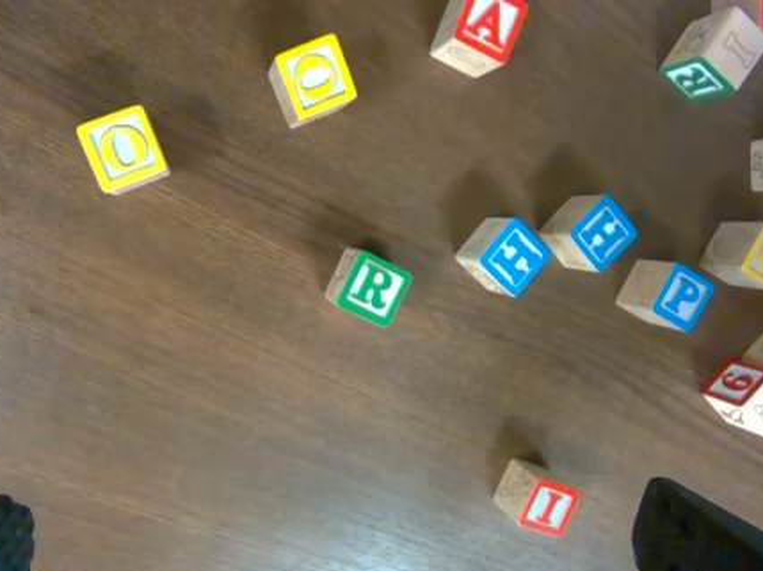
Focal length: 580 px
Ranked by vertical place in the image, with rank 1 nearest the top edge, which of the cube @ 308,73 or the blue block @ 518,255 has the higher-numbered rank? The blue block.
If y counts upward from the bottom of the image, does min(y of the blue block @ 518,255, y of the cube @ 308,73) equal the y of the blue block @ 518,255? Yes.
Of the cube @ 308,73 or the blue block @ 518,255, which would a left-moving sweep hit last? The cube.
